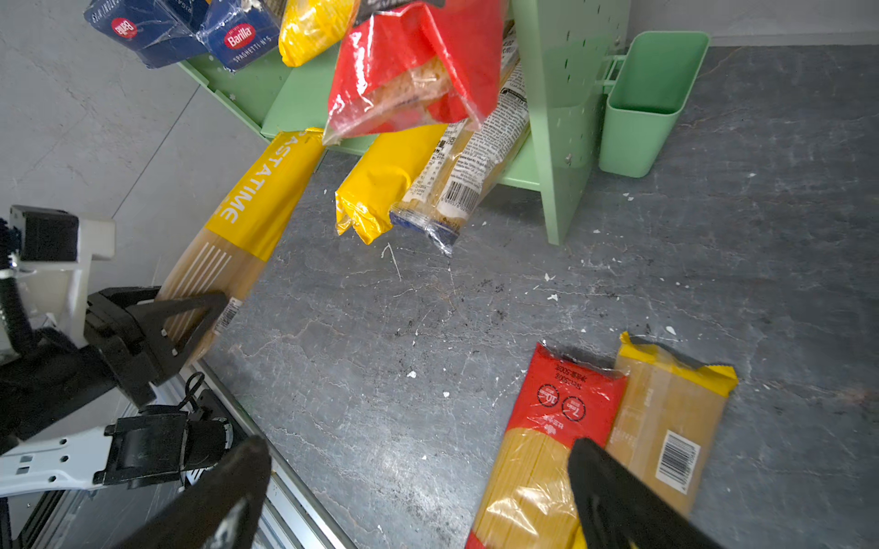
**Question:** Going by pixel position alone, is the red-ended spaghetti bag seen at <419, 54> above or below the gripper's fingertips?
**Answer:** above

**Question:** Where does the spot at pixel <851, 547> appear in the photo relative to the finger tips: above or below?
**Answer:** below

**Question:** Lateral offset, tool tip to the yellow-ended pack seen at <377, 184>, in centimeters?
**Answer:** left by 5

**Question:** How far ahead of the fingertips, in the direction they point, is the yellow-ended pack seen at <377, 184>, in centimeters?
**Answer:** 25

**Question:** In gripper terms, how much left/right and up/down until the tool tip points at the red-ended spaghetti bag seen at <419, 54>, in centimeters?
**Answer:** left by 0, up by 11

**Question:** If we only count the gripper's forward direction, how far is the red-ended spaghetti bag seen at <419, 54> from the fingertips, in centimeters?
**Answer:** 8

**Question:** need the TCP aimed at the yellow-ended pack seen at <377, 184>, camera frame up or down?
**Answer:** up

